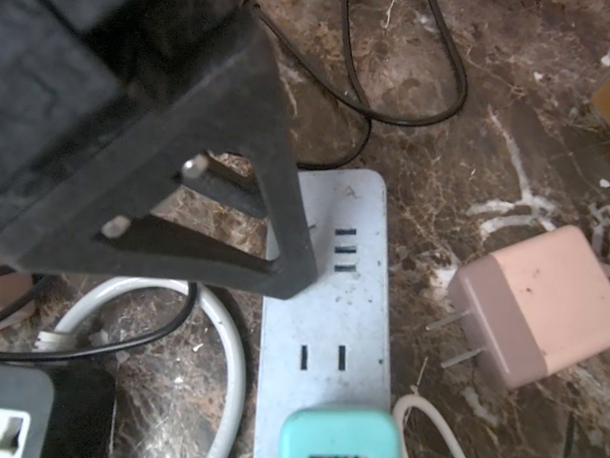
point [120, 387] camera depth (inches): 6.6
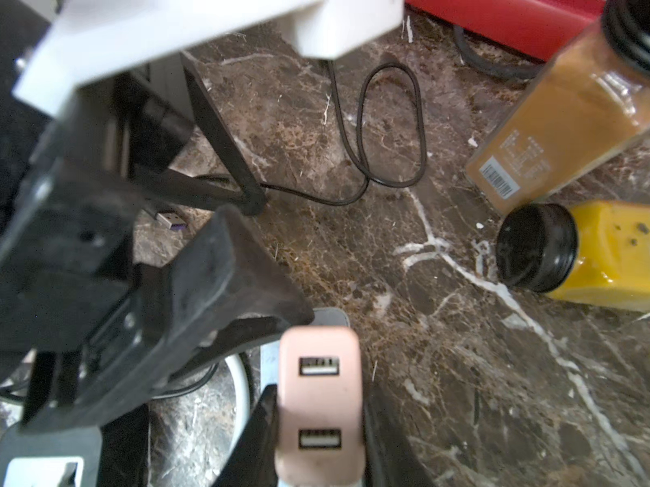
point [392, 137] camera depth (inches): 7.5
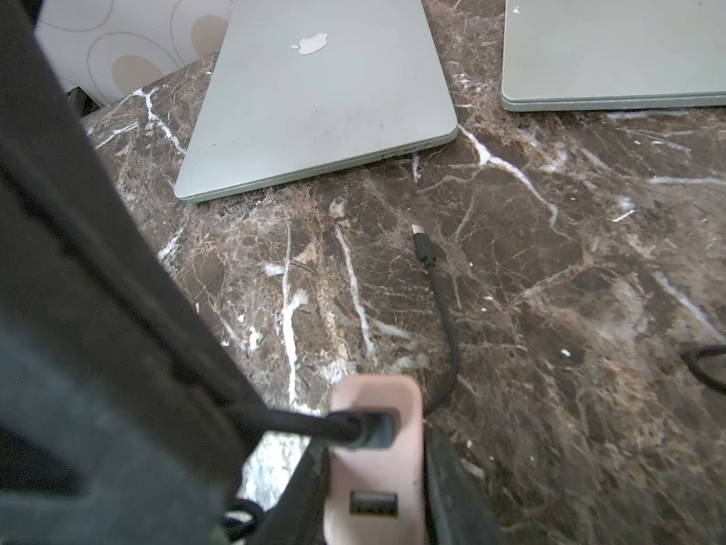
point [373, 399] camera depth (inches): 3.4
